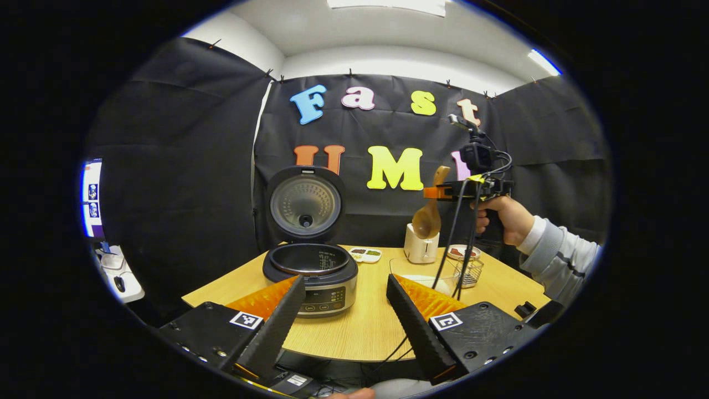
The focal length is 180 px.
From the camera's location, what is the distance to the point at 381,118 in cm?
98.9

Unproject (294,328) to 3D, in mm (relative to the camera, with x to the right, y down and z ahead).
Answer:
(-125, 309, 265)

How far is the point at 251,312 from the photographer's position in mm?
73

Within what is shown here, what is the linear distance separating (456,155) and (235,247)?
1523mm

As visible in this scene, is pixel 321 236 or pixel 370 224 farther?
pixel 370 224

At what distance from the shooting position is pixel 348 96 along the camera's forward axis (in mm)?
990

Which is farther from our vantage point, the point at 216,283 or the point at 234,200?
the point at 234,200

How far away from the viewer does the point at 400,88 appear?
37.56 inches

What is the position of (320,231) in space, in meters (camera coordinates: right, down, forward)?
(-0.096, 0.102, 0.507)

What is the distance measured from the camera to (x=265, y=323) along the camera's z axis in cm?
6.3

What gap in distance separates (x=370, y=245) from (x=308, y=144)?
0.789 meters

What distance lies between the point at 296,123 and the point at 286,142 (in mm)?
163

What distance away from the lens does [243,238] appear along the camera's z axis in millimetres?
951

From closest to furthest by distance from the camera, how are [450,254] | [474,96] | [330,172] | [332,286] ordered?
[332,286], [330,172], [450,254], [474,96]

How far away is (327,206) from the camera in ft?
1.625

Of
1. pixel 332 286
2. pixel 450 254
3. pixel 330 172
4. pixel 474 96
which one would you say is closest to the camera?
pixel 332 286

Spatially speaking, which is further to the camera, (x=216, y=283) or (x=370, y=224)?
(x=370, y=224)

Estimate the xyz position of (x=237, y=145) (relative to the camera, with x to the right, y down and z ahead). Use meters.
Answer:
(-0.711, -0.384, 0.862)

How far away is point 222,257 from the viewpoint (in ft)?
2.585

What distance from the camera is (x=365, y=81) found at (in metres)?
0.980

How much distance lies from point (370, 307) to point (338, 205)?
33.1 centimetres

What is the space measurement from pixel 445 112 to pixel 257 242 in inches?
63.91

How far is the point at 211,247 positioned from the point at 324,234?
2.539 ft
